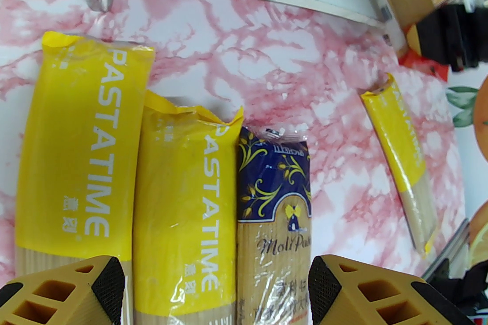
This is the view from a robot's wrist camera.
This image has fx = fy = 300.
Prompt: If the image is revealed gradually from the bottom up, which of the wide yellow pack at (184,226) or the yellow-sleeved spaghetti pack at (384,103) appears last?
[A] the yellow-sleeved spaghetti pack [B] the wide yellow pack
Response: A

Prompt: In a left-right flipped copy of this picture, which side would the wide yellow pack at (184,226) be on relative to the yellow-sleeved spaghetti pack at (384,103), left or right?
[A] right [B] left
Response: A

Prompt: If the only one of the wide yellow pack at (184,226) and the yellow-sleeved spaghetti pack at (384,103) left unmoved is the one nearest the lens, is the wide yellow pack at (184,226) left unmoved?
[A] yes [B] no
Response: A

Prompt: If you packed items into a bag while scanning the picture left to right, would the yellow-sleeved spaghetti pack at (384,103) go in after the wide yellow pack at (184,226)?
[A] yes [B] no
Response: A

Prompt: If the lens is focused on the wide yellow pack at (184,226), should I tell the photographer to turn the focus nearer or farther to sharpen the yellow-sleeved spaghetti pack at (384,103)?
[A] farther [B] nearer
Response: A

